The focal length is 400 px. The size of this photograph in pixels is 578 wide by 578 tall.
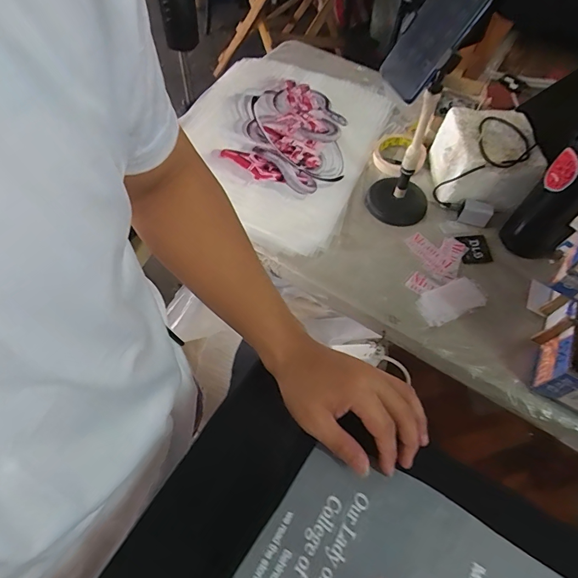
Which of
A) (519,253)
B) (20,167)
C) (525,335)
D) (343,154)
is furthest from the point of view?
(343,154)

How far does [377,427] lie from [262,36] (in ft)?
7.126

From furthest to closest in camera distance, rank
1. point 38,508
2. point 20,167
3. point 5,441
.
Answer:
1. point 38,508
2. point 5,441
3. point 20,167

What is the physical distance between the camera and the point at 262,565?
0.315m

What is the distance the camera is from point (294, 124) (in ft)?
2.756

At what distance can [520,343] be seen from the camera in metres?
0.593

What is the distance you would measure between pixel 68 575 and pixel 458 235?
68.4cm

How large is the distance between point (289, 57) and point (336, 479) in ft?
3.244

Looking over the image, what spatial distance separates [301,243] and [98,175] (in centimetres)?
49.4

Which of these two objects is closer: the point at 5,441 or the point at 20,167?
the point at 20,167

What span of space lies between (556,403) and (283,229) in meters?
0.473

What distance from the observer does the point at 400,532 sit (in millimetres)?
336

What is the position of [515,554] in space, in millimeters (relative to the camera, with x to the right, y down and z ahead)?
(186, 218, 329)

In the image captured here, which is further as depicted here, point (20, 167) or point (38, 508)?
point (38, 508)

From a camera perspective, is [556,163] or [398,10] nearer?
[556,163]

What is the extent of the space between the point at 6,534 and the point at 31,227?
0.175 metres

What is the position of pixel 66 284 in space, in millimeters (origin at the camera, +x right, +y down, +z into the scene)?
(-104, -2, 187)

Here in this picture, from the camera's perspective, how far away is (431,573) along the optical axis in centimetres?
32.2

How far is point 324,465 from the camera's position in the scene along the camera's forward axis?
35.8 centimetres

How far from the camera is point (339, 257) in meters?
0.664

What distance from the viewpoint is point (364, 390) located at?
0.338 meters

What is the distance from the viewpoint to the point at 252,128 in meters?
0.819

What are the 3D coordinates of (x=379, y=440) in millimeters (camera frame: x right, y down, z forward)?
(77, 129, 341)
